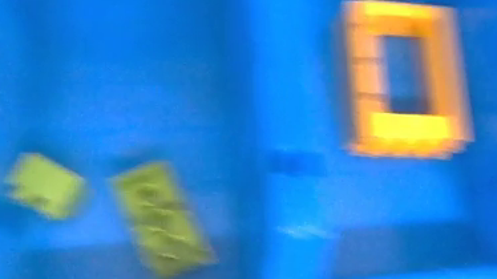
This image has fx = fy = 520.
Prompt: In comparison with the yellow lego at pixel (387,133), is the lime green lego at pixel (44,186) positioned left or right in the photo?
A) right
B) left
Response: B) left

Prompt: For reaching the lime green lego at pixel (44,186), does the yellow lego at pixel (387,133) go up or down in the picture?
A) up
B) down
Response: B) down

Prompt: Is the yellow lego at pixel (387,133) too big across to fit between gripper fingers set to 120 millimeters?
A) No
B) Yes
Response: A) No

